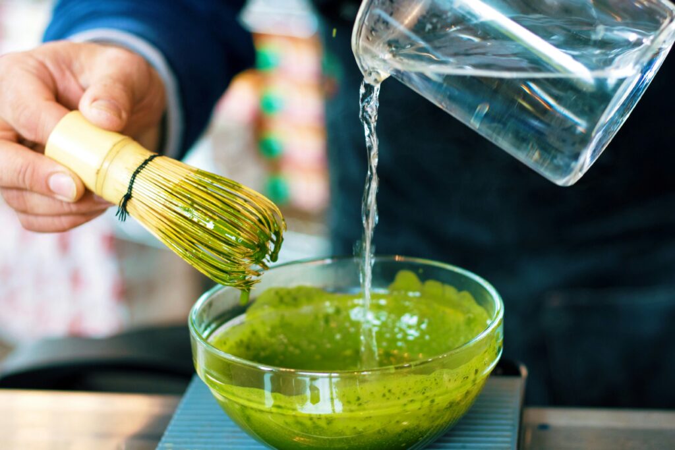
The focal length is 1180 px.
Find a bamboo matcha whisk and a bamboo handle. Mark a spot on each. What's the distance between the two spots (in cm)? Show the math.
Bamboo matcha whisk: pixel (174, 202), depth ~ 45.9 cm
Bamboo handle: pixel (95, 155), depth ~ 47.5 cm
Gap in the image plane ~ 3.9 cm
Depth gap = 47.5 - 45.9 = 1.6 cm
Total distance = sqrt(gap in the image plane**2 + depth gap**2) = sqrt(3.9**2 + 1.6**2) = 4.2 cm
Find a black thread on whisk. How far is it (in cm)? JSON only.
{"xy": [128, 196], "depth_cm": 47.0}
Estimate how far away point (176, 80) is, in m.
0.627
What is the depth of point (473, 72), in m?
0.440
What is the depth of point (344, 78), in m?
0.710
